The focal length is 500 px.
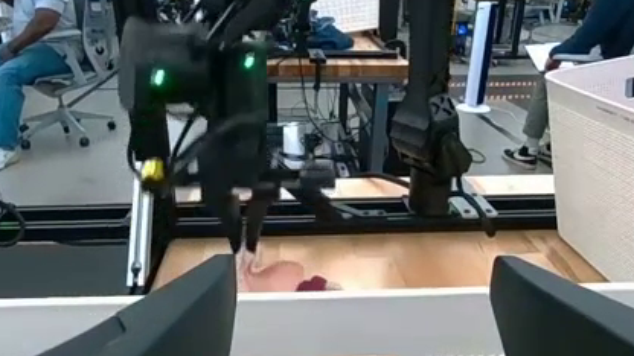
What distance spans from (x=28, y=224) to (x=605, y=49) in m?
2.91

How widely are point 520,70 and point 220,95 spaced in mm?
4490

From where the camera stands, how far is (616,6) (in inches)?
100.41

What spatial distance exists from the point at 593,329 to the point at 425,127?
55.4 centimetres

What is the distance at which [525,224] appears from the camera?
26.97 inches

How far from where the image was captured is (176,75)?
1.352 feet

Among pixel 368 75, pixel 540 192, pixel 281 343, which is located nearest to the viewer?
pixel 281 343

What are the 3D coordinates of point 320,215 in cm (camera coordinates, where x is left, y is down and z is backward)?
(-0.5, 5.0, -65.6)

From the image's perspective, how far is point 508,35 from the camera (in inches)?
183.32

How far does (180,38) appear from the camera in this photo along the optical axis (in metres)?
0.42

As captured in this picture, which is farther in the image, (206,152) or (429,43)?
(429,43)

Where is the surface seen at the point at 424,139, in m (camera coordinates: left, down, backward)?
(-0.132, -0.047, -0.615)

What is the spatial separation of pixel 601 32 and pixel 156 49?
2.85 m

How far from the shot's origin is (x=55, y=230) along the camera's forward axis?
0.64 meters

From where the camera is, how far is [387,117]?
215.1 cm

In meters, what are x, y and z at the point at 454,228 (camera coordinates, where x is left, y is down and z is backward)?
(-0.188, 0.070, -0.677)

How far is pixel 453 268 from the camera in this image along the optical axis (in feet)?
1.94

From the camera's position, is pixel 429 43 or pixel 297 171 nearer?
pixel 297 171

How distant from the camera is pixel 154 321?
7.2 cm

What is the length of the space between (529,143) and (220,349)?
3382mm

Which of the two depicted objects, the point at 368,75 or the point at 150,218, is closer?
the point at 150,218

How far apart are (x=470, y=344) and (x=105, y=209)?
0.60 meters

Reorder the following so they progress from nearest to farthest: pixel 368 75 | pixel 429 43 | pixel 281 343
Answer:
pixel 281 343 < pixel 429 43 < pixel 368 75
